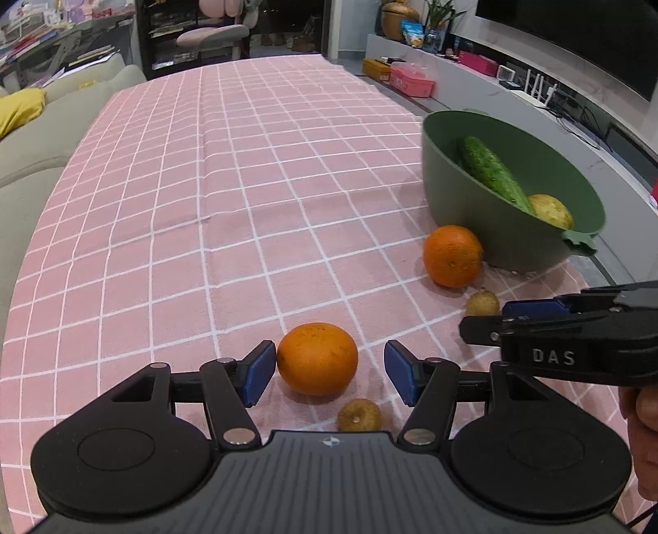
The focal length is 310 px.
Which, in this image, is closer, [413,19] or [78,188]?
[78,188]

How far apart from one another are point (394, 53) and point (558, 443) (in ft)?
8.587

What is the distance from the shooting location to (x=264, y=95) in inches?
18.62

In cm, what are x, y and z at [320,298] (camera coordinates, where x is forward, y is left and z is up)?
(21.3, 0.7, -1.7)

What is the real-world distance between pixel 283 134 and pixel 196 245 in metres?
0.211

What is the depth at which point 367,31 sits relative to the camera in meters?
2.198

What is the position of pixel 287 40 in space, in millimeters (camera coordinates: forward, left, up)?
(2792, 506, 2723)

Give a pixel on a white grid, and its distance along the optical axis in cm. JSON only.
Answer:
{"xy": [255, 173], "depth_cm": 30.6}

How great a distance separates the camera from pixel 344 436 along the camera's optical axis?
0.061m

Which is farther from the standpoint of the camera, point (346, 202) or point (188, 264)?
point (346, 202)

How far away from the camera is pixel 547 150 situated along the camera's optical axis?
26.3cm

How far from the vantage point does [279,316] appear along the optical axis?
202 millimetres

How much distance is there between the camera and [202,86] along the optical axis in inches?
20.60

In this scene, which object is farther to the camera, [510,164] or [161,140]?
[161,140]

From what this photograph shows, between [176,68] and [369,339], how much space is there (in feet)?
8.518

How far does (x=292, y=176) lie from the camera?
12.03 inches

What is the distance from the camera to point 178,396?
8.7 centimetres

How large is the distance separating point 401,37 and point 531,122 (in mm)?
1340
